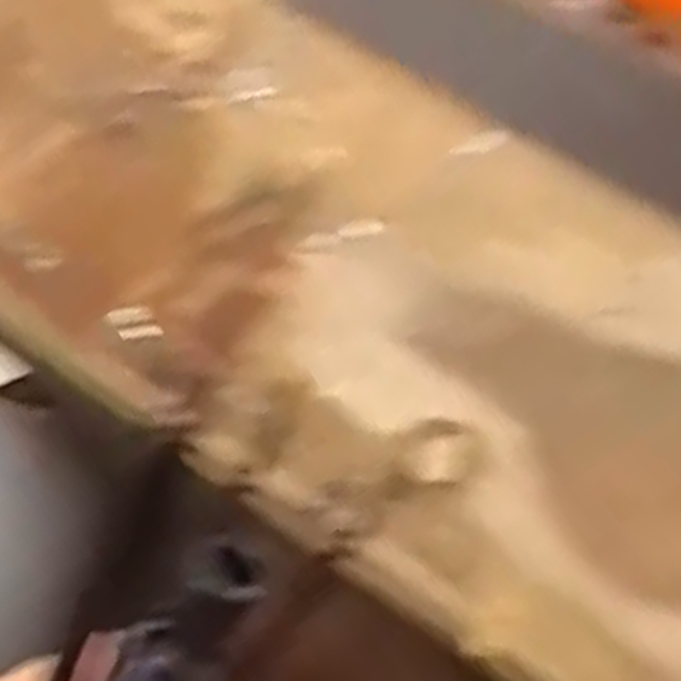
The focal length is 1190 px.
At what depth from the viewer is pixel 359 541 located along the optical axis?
361 millimetres

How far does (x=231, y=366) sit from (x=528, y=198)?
0.117 m

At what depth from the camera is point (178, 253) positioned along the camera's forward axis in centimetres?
40.6

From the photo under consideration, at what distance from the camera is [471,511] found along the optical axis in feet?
1.205

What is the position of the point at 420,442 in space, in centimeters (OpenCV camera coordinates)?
(2.5, 3.3, 37.7)

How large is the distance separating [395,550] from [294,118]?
16.3 centimetres

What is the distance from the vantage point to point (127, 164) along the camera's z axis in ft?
1.390

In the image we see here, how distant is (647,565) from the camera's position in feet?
1.186

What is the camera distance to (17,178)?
421 millimetres

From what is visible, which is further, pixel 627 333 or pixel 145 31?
pixel 145 31

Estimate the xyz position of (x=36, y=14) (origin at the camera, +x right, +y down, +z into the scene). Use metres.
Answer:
(-0.113, -0.119, 0.455)

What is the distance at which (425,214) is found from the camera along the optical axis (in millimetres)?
417

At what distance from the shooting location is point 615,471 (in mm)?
376

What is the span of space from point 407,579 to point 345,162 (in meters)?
0.150

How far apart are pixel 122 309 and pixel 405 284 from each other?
94 millimetres

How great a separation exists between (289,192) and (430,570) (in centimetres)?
14.2

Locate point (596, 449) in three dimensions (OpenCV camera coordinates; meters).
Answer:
(0.078, 0.035, 0.379)

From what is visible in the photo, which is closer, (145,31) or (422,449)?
(422,449)

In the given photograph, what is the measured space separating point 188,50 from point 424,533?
0.202 metres

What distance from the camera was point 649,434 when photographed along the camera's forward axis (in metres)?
0.381
